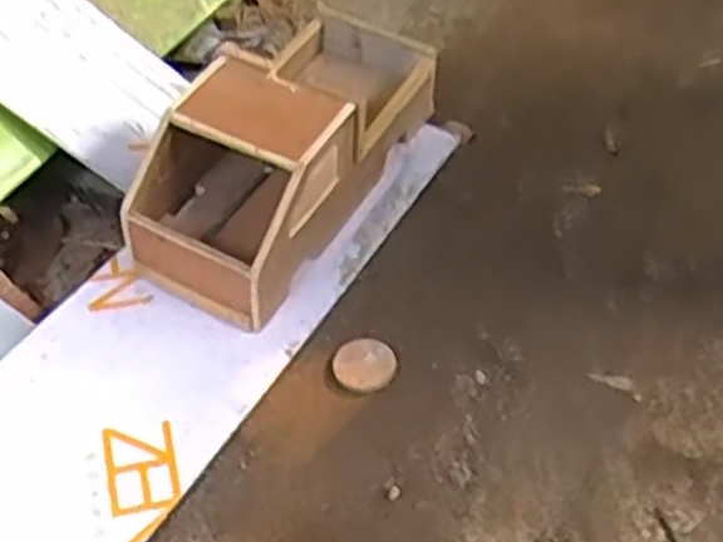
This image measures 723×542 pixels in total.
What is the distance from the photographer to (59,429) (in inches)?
35.22

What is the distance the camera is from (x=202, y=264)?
95.8 cm

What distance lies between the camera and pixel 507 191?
1133mm

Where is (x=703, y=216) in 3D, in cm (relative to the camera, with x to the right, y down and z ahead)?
(38.9, -6.2, 109.6)

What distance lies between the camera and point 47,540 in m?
0.831

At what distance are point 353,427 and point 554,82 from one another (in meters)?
0.572

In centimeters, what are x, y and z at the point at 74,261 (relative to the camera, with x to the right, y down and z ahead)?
(-32.3, -1.0, 109.1)

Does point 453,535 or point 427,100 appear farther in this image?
point 427,100

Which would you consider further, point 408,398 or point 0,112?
point 0,112

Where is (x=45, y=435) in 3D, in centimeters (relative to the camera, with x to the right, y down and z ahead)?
(-29.1, 15.2, 88.8)

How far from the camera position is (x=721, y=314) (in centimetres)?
98.2

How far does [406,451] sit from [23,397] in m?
0.365

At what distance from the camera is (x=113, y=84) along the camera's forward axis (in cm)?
112.5

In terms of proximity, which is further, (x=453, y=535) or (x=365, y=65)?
(x=365, y=65)

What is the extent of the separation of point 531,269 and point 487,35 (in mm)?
421

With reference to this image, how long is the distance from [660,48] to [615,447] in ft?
2.036

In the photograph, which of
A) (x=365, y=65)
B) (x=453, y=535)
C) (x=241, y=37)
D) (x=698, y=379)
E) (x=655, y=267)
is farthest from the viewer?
(x=241, y=37)

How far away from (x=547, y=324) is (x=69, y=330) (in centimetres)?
48.8

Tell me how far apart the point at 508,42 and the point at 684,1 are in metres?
0.294

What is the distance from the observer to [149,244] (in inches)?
38.42

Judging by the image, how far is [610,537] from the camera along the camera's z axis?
2.728 feet

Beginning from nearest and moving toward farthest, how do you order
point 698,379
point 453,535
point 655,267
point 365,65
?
1. point 453,535
2. point 698,379
3. point 655,267
4. point 365,65

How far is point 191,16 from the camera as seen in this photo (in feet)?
4.113
